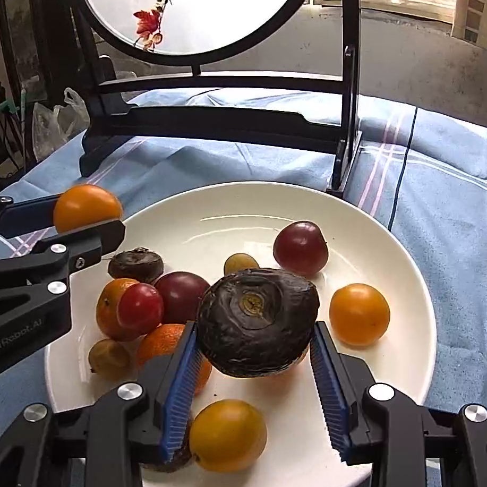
Does the wrinkled dark brown fruit near (256, 321) surpass 20 millimetres in width? yep
Which one is closer up, the red tomato near (141, 304) or the wrinkled dark brown fruit near (256, 321)? wrinkled dark brown fruit
Which of the two, the plate near (194, 229) or the smooth yellow-orange round fruit near (229, 430), is further from the camera? plate
